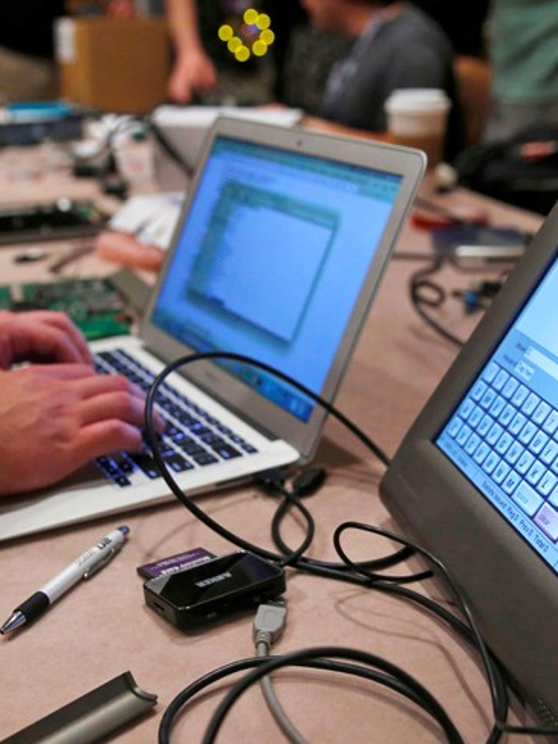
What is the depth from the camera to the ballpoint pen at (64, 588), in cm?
65.4
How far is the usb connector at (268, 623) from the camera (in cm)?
60.2
